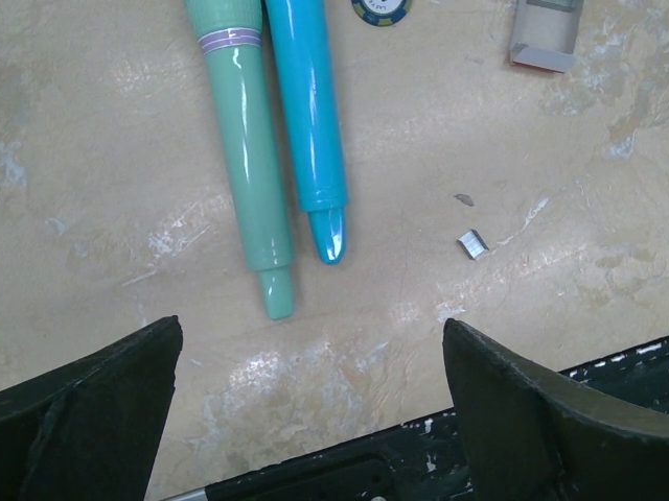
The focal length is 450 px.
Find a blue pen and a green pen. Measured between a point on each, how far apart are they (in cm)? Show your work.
Blue pen: pixel (305, 78), depth ≈ 26.0 cm
Green pen: pixel (259, 229), depth ≈ 27.4 cm
Difference in the image plane ≈ 9.1 cm
Depth difference = 27.4 − 26.0 = 1.4 cm
Distance = √(difference in the image plane² + depth difference²) = √(9.1² + 1.4²) = 9.2 cm
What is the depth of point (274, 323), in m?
0.312
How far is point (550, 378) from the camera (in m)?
0.094
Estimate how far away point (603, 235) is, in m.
0.310
